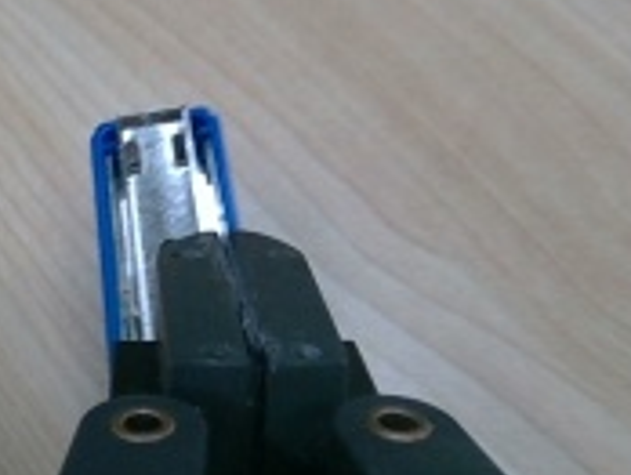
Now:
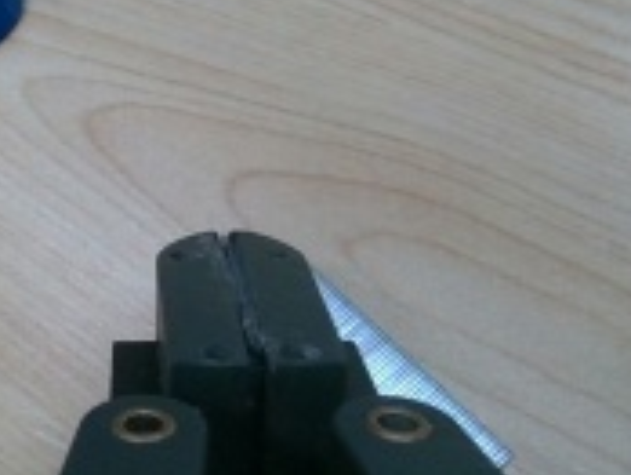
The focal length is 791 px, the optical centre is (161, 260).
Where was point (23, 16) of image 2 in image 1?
out of view
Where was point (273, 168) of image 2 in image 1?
out of view
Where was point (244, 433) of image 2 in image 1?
on the gripper
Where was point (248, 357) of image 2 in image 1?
on the gripper
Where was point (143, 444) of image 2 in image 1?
on the gripper
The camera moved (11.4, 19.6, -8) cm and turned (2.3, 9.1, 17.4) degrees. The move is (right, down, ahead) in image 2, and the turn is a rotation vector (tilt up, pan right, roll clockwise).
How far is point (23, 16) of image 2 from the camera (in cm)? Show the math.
Same point in image 1: out of view, so can't triangulate
Depth ≈ 15.8 cm
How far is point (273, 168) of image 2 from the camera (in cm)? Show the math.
Same point in image 1: out of view, so can't triangulate
Depth ≈ 13.0 cm
